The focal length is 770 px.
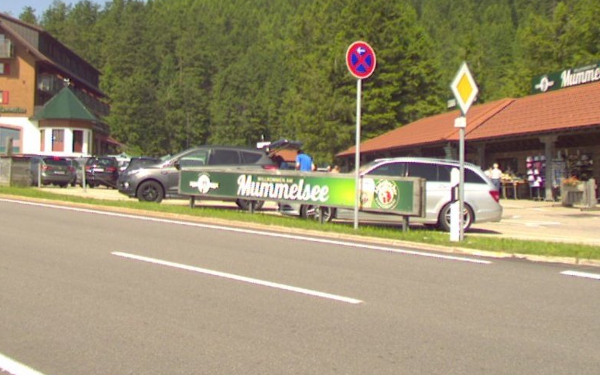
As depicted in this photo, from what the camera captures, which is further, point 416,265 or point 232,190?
point 232,190

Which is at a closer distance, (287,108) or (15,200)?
(15,200)

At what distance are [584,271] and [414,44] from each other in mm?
65431

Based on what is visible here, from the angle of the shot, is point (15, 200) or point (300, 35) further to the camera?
point (300, 35)

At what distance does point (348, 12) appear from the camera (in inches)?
2761

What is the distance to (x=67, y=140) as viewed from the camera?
74.0m

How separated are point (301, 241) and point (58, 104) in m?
67.9

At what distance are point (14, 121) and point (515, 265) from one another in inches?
2853

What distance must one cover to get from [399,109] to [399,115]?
58 centimetres

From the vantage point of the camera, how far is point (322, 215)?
1407 centimetres

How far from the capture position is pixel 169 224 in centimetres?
1440

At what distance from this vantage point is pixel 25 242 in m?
11.1

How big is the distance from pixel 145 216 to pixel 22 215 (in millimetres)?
2511

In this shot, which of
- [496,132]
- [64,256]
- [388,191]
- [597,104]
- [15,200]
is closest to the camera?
[64,256]

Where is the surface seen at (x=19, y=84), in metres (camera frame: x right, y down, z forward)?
(-28.44, -10.10, 74.99)

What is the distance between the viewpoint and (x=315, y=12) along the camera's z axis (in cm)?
7887

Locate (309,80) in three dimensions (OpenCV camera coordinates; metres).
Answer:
(0.69, -9.07, 67.94)

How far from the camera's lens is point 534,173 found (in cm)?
3582

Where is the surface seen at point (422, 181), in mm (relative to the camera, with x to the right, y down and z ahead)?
(1886, -103, 12591)

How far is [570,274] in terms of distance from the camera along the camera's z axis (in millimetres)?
9535

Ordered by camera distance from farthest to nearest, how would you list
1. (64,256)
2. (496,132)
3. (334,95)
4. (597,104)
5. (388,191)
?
1. (334,95)
2. (496,132)
3. (597,104)
4. (388,191)
5. (64,256)

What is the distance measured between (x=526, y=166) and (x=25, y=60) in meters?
52.8

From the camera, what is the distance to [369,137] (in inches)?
2688
